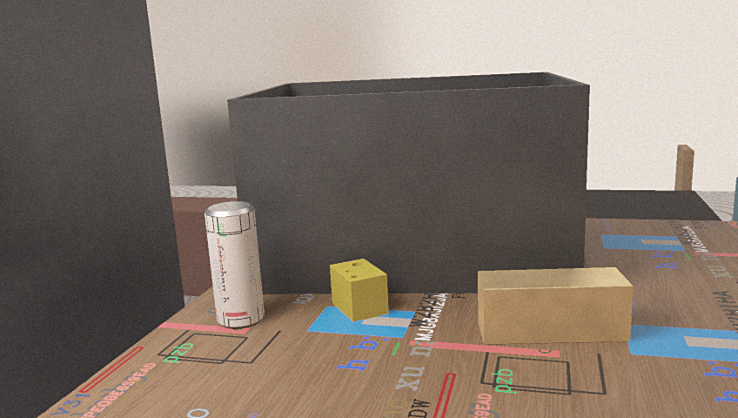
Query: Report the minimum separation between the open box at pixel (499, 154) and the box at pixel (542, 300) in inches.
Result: 3.1
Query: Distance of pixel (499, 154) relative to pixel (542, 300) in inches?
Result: 7.3
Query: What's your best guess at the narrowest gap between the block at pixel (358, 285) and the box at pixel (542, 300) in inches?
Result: 4.0
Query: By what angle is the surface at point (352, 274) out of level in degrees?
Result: 1
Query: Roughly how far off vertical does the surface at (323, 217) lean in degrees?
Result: 0
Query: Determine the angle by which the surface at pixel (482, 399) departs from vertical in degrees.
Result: 90
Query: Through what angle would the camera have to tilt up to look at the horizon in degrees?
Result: 14
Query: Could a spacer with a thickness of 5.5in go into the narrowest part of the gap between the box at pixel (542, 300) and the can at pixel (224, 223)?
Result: Yes
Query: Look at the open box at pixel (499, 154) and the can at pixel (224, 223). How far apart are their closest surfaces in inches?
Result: 2.1
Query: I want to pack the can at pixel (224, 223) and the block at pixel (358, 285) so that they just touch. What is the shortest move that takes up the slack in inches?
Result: 3.3
